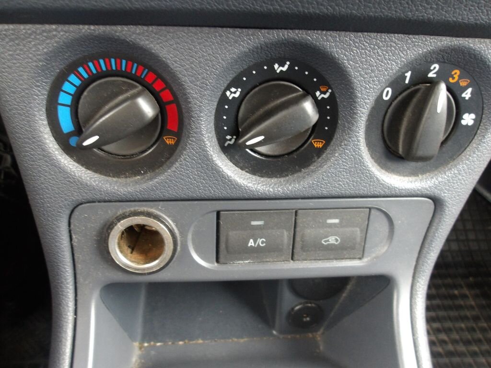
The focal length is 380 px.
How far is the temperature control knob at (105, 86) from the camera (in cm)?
15.4
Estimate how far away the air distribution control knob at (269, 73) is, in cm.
16.5
